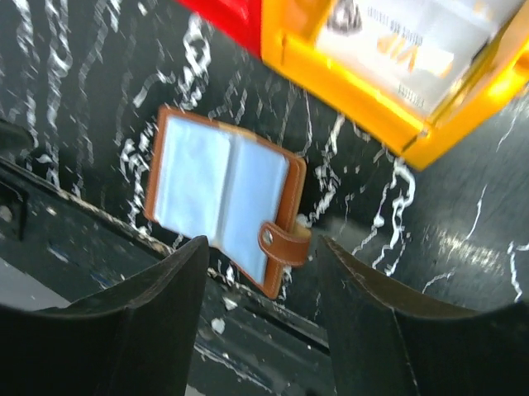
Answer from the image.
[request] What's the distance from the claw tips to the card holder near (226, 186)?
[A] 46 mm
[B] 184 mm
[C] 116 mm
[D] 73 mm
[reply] [C]
